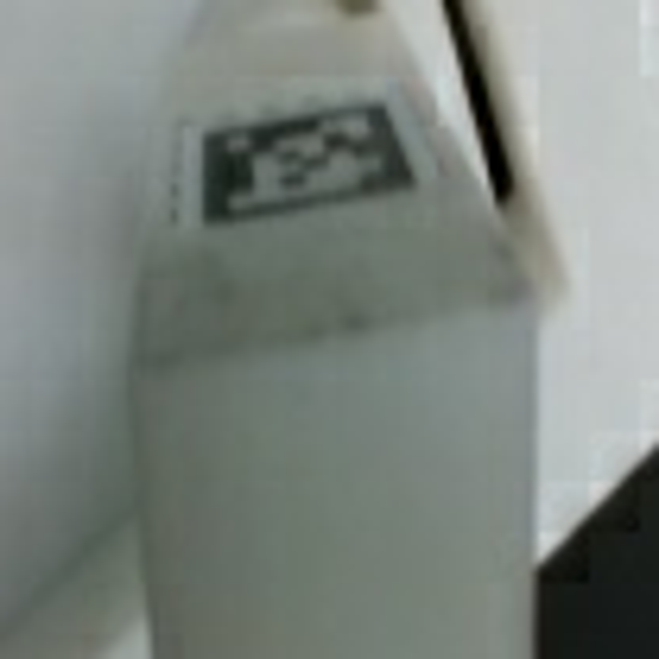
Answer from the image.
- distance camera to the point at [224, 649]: 7.5 centimetres
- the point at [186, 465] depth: 7.2 centimetres
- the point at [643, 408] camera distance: 14.8 centimetres
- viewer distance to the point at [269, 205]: 9.2 centimetres
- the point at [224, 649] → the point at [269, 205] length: 2.7 centimetres
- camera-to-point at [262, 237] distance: 8.7 centimetres
